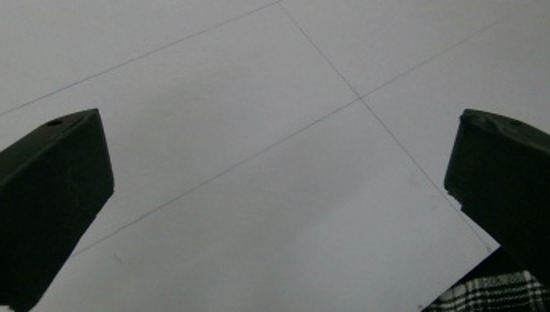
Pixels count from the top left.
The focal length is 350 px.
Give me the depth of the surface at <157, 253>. 16 centimeters
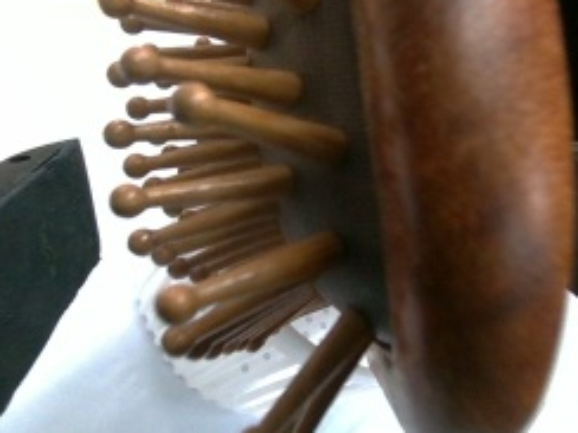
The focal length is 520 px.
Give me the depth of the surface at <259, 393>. 19 centimeters
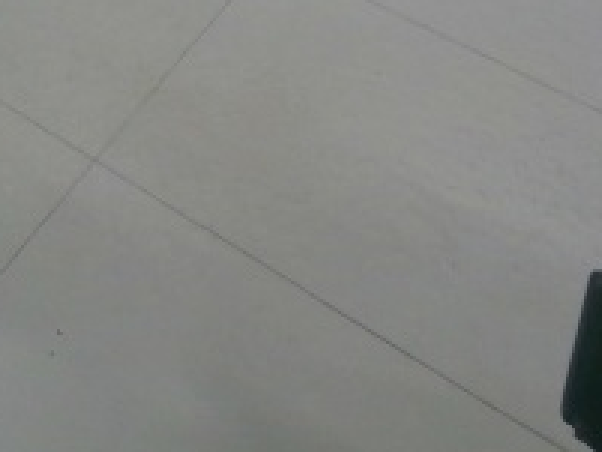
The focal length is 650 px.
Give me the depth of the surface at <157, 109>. 19 centimeters
